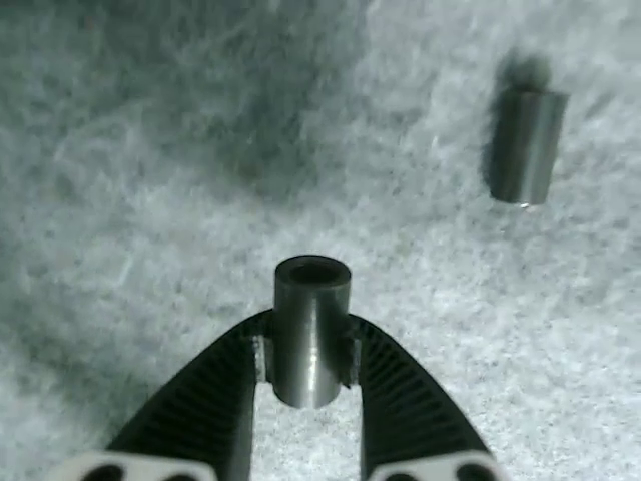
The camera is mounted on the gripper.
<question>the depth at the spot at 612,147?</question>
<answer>Roughly 153 millimetres.</answer>
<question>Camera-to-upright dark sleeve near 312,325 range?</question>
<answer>Roughly 103 millimetres.</answer>
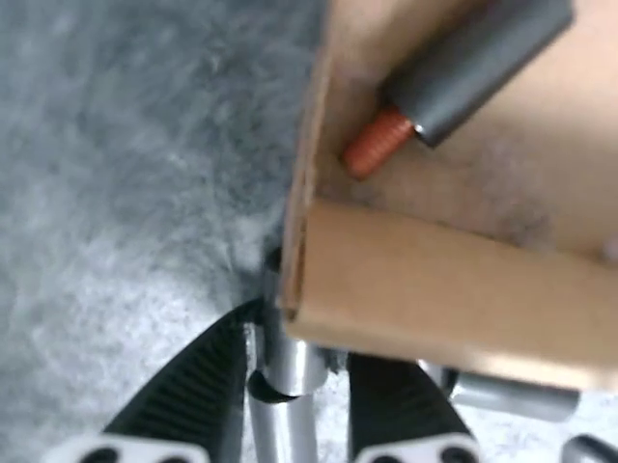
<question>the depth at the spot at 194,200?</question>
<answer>Roughly 108 millimetres.</answer>
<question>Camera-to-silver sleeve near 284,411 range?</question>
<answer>Roughly 109 millimetres.</answer>
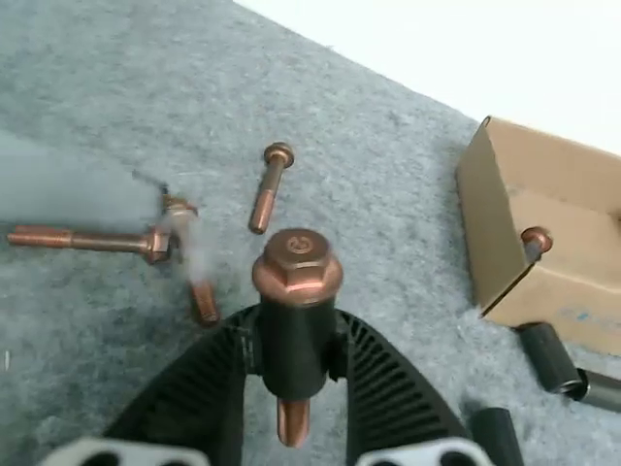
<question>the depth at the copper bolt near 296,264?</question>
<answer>Roughly 97 millimetres.</answer>
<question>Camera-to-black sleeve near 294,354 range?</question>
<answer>Roughly 107 millimetres.</answer>
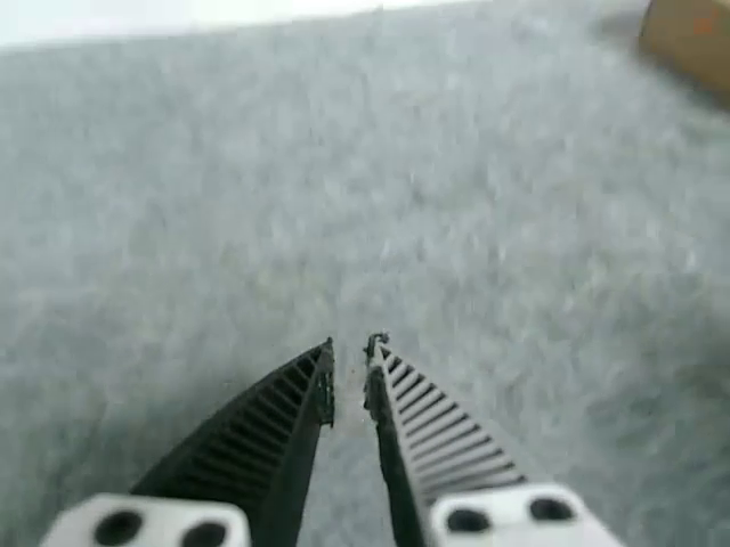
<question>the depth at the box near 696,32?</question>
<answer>Roughly 304 millimetres.</answer>
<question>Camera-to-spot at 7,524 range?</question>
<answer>Roughly 173 millimetres.</answer>
